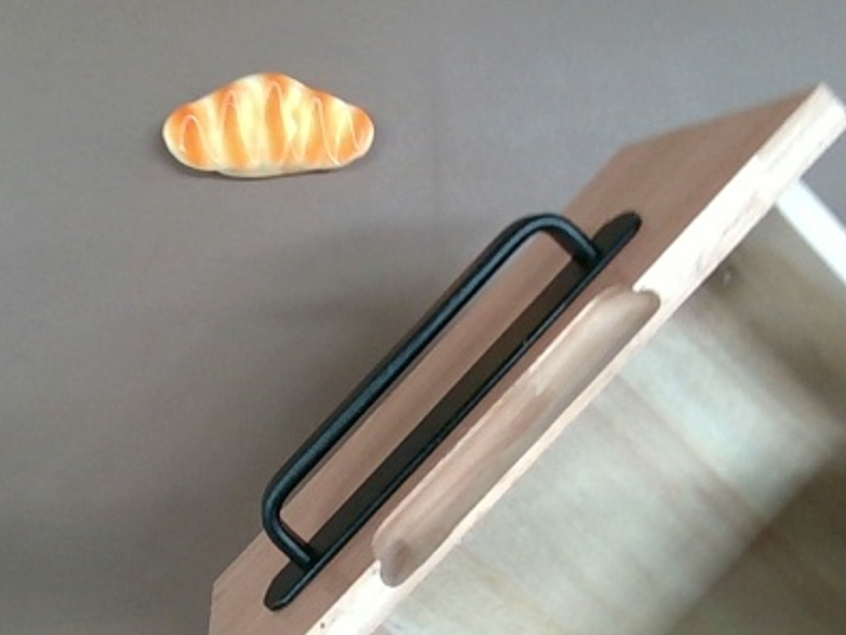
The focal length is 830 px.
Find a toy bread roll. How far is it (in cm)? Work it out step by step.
Pixel: (259, 127)
Edge pixels: (165, 125), (372, 125)
Size in pixels = 372 − 165 = 207 px
True size ≈ 13.2 cm
Depth = focal length × true size / size in pixels = 830 × 13.2 / 207 = 52.9 cm
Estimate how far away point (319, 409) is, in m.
0.575
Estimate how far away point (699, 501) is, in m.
0.407
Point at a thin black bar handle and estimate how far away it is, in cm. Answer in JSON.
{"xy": [573, 240], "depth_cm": 31.0}
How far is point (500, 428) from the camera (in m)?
0.275
